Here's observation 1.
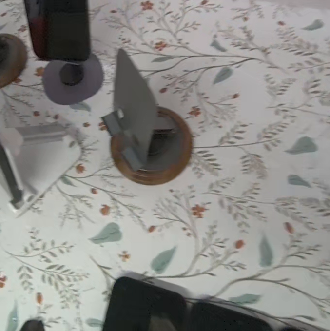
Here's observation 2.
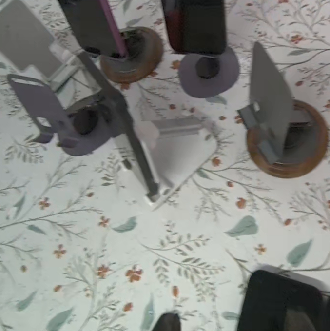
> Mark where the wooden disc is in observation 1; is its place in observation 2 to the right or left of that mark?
right
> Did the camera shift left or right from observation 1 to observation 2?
left
